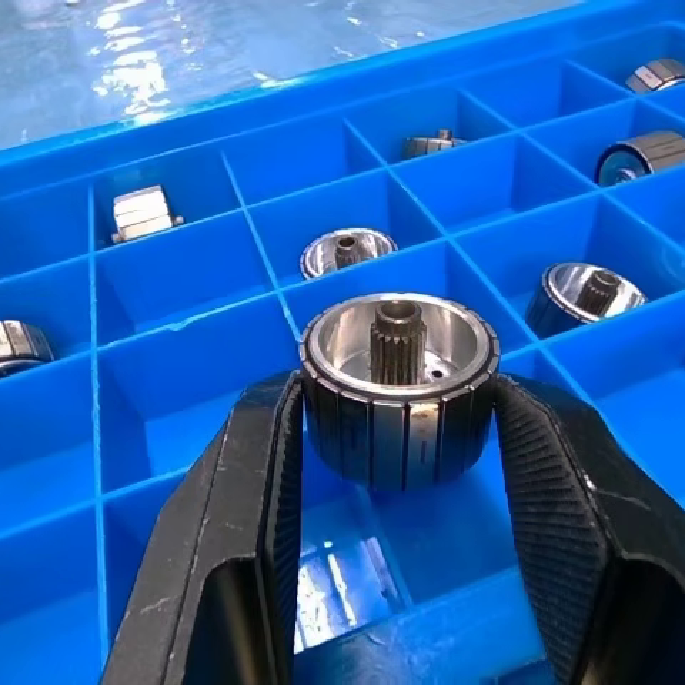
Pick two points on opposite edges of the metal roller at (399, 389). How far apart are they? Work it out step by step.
True size ≈ 3.4 cm
Edge pixels: (399, 294), (399, 490)
Size in the image = 490 - 294 = 196 px
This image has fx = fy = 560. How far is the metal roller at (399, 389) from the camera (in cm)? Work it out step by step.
Distance from the camera = focal length × true size / size in the image = 560 × 3.4 / 196 = 9.7 cm
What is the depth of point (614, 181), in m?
0.20
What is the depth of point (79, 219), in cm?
19.9
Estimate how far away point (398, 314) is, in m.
0.10
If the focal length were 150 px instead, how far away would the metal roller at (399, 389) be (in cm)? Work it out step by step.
Distance from the camera = focal length × true size / size in the image = 150 × 3.4 / 196 = 2.6 cm
